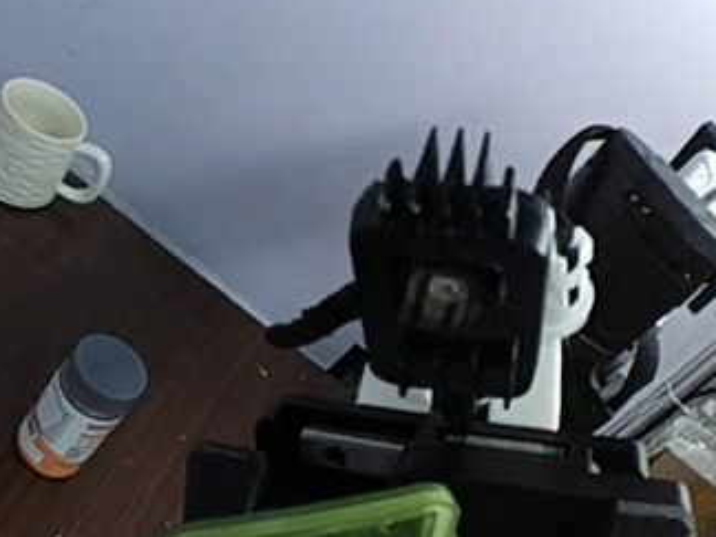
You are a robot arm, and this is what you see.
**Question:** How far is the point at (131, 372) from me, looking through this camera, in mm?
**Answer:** roughly 459 mm

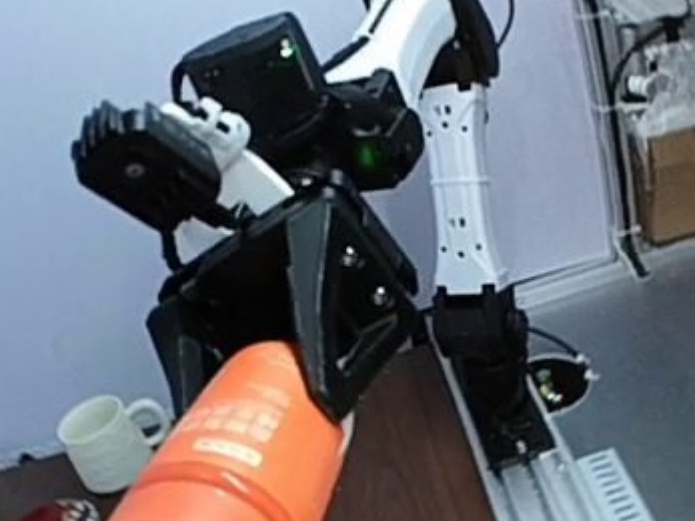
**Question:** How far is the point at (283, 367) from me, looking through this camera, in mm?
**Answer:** roughly 212 mm

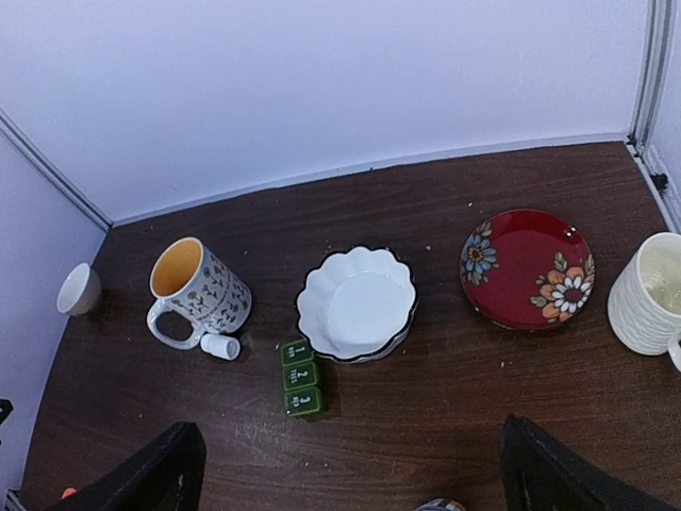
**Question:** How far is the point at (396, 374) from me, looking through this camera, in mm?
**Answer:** roughly 368 mm

